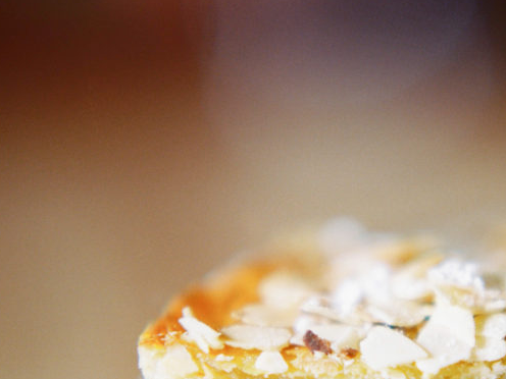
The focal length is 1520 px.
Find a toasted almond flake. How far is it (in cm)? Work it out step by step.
Position in the image: (388, 348)
Edges: (359, 344), (424, 354)
Apparent span = √((424 − 359)² + (354 − 344)²) = 66 px
True span ≈ 1.1 cm
Depth = focal length × true span ÷ apparent span = 1520 × 1.1 ÷ 66 = 25.3 cm
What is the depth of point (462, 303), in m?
0.264
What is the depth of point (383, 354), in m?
0.252
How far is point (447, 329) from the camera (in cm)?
25.7
